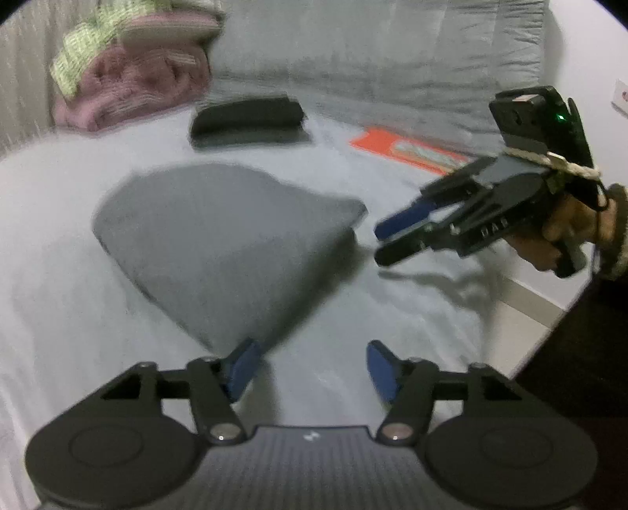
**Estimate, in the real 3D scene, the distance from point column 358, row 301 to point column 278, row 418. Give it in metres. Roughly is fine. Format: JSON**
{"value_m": 0.11}

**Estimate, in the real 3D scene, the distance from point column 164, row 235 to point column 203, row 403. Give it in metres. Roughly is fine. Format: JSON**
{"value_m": 0.16}

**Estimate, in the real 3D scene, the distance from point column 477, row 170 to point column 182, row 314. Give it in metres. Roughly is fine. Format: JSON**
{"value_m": 0.25}

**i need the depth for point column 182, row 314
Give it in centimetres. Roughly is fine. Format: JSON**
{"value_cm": 18}

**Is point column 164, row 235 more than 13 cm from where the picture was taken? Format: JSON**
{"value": true}

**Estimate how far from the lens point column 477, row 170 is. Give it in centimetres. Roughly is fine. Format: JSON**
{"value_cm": 20}

